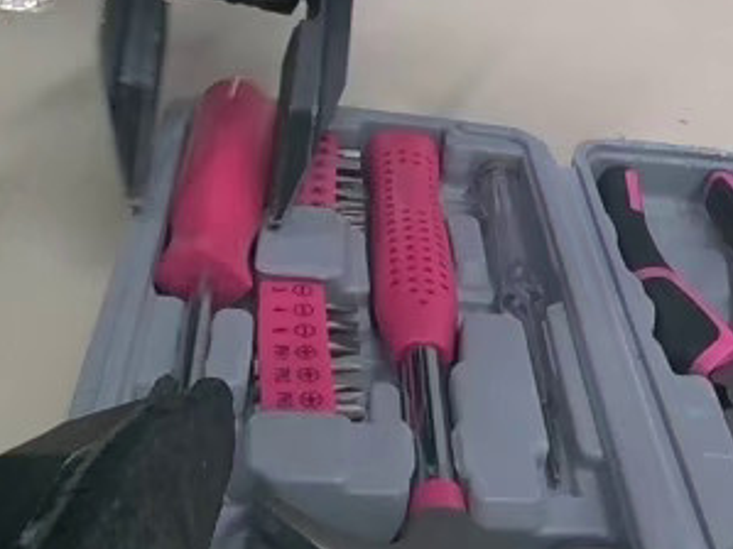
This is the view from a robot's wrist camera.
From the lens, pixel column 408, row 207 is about 273 millimetres away.
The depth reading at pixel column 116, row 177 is 302 millimetres.
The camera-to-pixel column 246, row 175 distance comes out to 267 millimetres.
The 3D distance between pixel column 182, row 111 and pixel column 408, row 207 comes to 76 millimetres.
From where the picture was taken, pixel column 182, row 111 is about 298 millimetres away.
